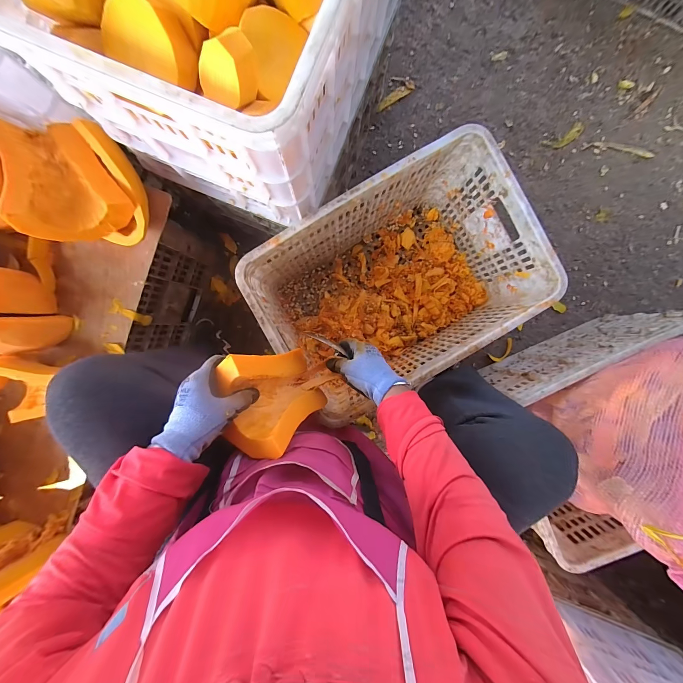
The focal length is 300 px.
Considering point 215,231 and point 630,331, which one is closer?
point 630,331

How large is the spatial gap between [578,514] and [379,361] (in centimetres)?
63.0

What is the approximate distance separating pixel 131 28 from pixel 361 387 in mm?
496

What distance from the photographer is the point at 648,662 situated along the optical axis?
1.817 feet

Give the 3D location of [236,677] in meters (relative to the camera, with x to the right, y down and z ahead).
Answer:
(-0.059, 0.188, 0.169)

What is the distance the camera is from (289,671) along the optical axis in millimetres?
173

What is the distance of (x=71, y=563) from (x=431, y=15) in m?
1.276

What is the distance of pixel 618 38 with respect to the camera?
31.12 inches

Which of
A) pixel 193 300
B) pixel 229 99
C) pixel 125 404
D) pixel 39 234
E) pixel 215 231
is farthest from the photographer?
pixel 215 231

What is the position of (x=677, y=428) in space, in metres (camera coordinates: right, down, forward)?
(0.478, 0.124, 0.428)

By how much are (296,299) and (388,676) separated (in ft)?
2.383

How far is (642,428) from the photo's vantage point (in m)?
0.457

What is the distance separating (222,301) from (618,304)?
1.081 meters

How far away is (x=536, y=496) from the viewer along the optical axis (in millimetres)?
382

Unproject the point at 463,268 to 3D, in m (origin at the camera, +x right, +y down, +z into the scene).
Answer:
(0.325, -0.193, 0.800)

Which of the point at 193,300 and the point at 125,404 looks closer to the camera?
the point at 125,404

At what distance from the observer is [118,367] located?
39.5 centimetres

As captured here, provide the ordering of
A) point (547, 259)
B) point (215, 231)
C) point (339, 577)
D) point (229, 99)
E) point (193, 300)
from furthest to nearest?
1. point (215, 231)
2. point (193, 300)
3. point (547, 259)
4. point (229, 99)
5. point (339, 577)

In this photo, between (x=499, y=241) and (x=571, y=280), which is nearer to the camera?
(x=499, y=241)

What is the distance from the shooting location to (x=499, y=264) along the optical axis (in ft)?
2.242

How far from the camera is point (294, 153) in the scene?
0.364m

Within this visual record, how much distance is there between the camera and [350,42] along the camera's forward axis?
38.6cm

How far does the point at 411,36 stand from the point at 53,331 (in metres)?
1.073
